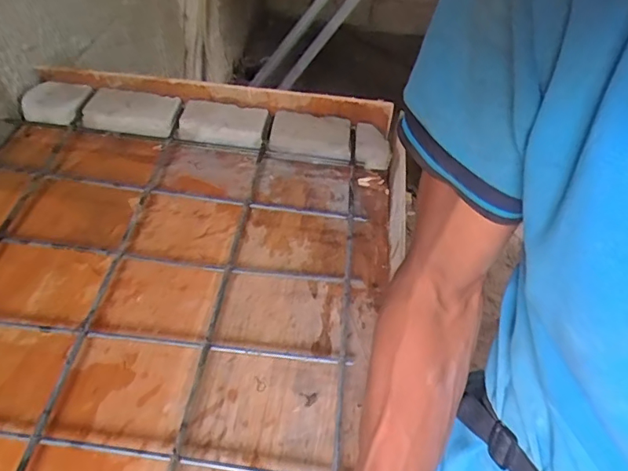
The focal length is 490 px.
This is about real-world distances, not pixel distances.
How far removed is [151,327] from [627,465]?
48.4 cm

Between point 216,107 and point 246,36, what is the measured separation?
197.0cm

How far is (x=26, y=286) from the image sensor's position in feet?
1.99

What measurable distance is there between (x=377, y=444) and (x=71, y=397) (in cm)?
34.7

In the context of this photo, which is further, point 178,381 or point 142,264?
point 142,264

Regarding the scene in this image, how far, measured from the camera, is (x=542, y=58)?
0.666 feet

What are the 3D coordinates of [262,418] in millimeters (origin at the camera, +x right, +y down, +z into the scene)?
(-54, 192, 515)

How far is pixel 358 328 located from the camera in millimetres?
592

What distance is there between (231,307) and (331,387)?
0.522 feet

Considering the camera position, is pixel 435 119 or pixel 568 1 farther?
pixel 435 119

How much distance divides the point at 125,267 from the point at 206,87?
35.0 centimetres

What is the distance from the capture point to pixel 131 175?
79.0 centimetres

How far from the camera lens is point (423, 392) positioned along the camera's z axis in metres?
0.34

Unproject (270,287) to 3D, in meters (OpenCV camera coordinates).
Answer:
(-0.055, 0.066, 0.617)

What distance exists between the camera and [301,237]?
26.79 inches

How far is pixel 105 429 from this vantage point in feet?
1.64

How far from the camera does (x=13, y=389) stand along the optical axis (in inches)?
20.42

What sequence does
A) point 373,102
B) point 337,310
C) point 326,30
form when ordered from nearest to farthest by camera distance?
point 337,310
point 373,102
point 326,30

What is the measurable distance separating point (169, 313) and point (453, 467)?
35.8cm

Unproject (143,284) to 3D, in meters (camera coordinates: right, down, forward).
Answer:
(-0.213, 0.061, 0.610)

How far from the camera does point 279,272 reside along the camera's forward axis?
24.17 inches

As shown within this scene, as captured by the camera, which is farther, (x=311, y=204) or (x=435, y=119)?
(x=311, y=204)

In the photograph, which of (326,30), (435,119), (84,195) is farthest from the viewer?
(326,30)
